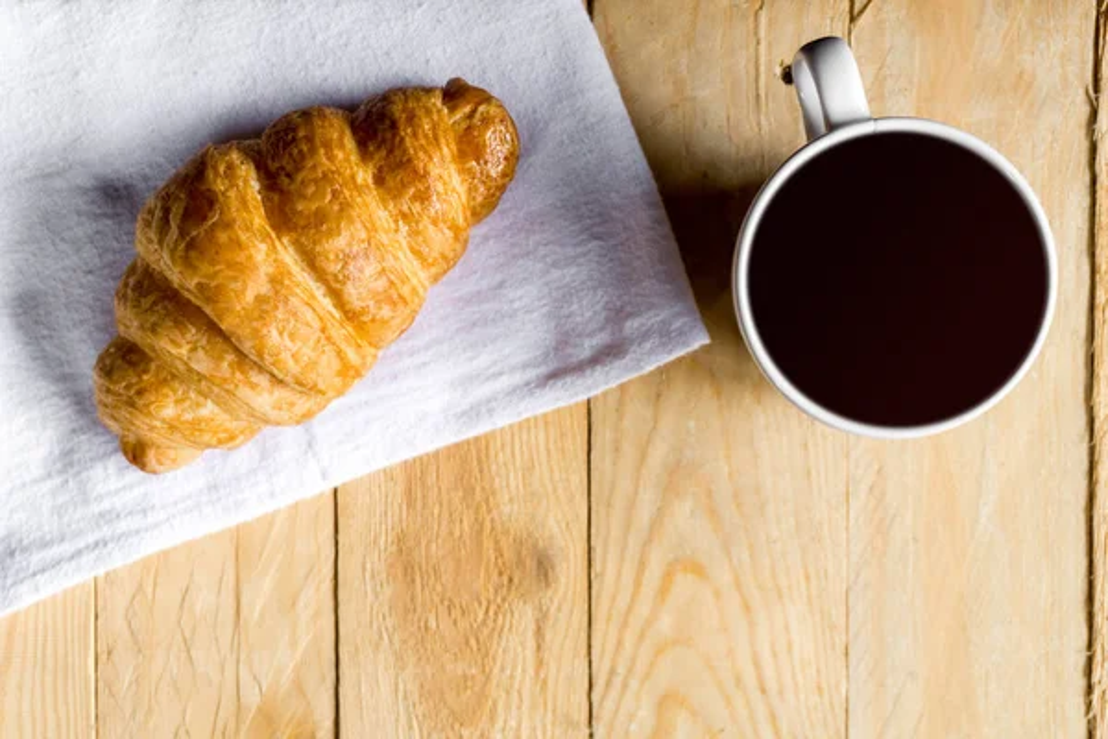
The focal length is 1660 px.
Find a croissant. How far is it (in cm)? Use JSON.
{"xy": [292, 265], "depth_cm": 44.2}
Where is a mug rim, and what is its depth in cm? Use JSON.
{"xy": [798, 165], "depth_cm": 43.4}
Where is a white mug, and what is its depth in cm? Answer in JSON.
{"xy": [831, 133], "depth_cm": 42.9}
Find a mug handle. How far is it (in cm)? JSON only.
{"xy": [828, 85], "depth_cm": 42.8}
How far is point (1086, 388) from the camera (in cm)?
50.2
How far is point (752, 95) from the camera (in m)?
0.49
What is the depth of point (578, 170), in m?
0.49
